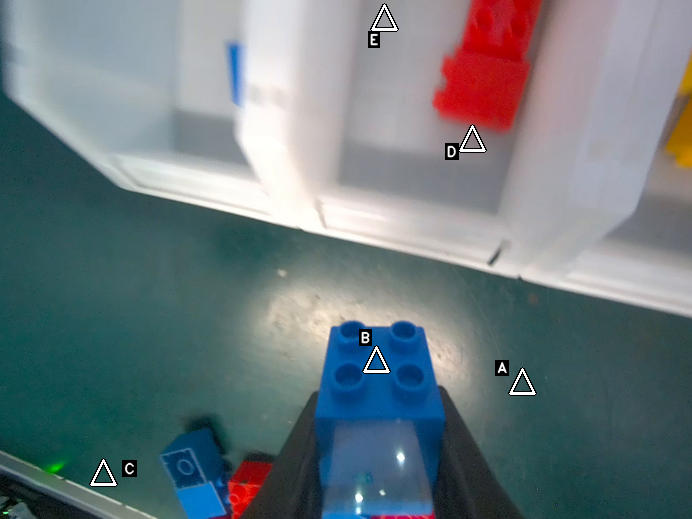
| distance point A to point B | 16.0 centimetres. |
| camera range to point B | 8.3 centimetres. |
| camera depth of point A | 18.8 centimetres. |
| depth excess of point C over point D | 14.7 centimetres. |
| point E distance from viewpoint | 15.9 centimetres. |
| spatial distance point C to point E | 43.1 centimetres. |
